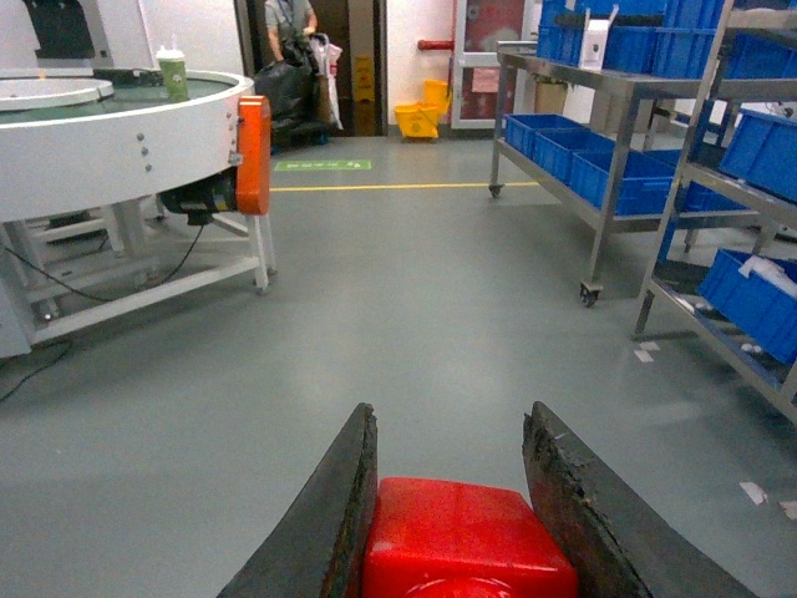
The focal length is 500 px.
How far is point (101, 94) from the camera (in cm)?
194.8
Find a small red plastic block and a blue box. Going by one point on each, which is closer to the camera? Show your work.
Small red plastic block: pixel (446, 538), depth ≈ 7.7 cm
Blue box: pixel (754, 304), depth ≈ 150.9 cm
Depths: 7.7 < 150.9
Closer: small red plastic block
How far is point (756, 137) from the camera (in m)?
1.417
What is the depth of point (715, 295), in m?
1.664
